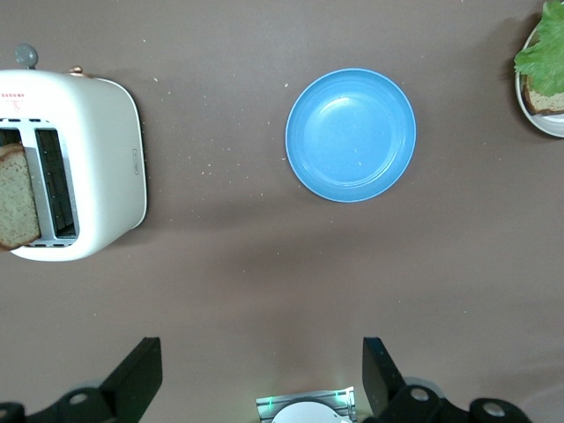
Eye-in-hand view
How far is the slice near (18, 213) in front of your fingers, counting only the direction they point (m)? Return JSON.
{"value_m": 0.215}
Which way should I jog the tool to line it up with the toaster near (75, 121), left or right? Return JSON.
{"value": "left"}
Left or right of the claw is the blue plate near (351, 122)? Return JSON.
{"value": "right"}
